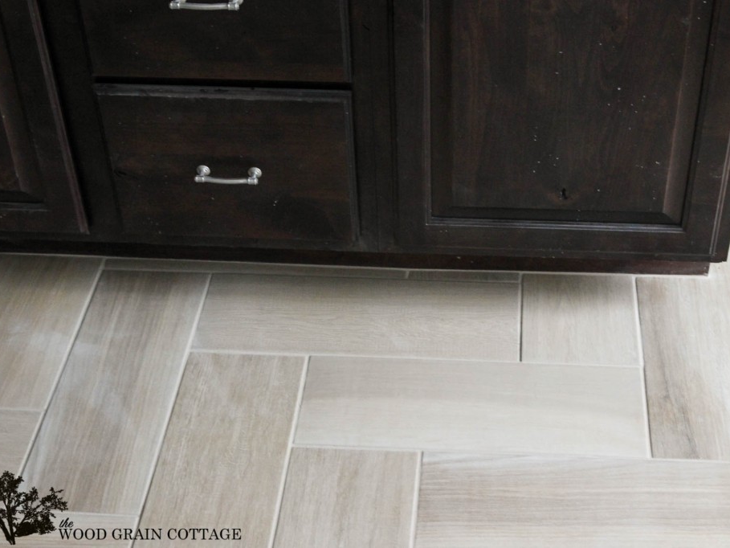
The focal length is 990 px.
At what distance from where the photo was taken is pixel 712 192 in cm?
134

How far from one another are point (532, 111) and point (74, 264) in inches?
31.4

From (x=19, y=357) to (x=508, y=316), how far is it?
28.9 inches

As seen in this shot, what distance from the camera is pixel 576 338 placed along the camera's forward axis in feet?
4.80

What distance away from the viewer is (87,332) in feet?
4.95

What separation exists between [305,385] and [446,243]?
29 centimetres

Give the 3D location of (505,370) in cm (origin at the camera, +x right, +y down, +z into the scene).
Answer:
(20, 14, 142)

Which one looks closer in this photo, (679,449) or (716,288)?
(679,449)

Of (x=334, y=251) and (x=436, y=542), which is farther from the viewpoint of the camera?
(x=334, y=251)

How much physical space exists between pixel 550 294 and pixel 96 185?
0.71 m

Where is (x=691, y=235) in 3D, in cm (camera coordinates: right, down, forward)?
(46, -5, 139)

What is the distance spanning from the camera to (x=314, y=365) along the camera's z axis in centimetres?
144

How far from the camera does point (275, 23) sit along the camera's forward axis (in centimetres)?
126

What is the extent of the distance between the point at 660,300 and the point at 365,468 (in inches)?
21.9

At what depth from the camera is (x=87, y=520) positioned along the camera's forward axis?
4.07ft

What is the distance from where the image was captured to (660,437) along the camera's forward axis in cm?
131

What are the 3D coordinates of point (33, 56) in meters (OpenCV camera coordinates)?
(-0.44, -0.29, 1.32)

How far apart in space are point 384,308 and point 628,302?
0.38 m

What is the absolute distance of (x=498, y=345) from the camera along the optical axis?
1.46 metres

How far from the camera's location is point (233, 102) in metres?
1.33

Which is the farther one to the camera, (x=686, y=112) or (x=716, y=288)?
(x=716, y=288)
